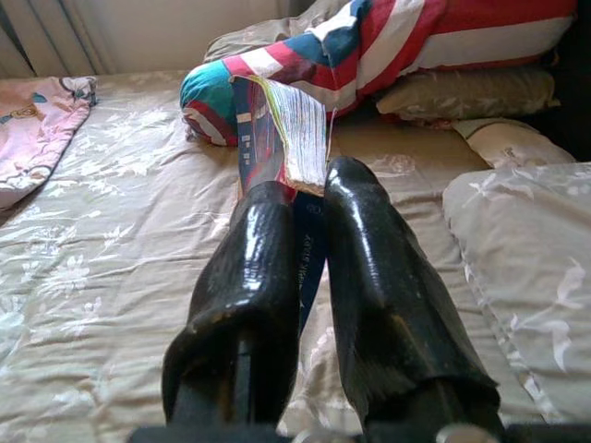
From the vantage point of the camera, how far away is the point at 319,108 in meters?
0.126

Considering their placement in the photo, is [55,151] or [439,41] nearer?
[439,41]

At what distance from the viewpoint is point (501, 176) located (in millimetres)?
592

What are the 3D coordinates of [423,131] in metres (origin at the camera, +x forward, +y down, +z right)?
(0.896, -0.211, 0.320)

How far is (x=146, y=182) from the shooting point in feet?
2.630

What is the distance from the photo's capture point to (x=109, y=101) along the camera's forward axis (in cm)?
111.8

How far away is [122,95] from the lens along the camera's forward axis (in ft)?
3.761

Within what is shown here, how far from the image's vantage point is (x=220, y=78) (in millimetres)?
816

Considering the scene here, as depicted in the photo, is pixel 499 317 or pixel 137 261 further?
pixel 137 261

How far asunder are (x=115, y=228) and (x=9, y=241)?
7.39 inches

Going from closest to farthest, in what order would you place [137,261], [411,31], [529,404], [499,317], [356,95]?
[529,404], [499,317], [137,261], [411,31], [356,95]

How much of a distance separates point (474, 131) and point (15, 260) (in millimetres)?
963

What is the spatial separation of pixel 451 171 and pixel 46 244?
0.805m

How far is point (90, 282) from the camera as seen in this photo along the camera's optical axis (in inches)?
23.35

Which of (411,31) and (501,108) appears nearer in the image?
(411,31)

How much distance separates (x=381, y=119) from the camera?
942 mm

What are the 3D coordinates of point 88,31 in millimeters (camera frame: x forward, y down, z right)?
(1222, -620, -683)

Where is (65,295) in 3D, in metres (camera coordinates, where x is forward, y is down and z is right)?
(0.575, 0.123, -0.357)

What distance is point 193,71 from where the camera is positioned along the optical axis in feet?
2.801

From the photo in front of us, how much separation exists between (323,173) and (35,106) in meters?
1.236

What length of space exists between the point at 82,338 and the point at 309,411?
1.093 ft

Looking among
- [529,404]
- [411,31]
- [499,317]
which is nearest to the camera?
[529,404]

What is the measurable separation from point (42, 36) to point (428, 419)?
1.559 meters
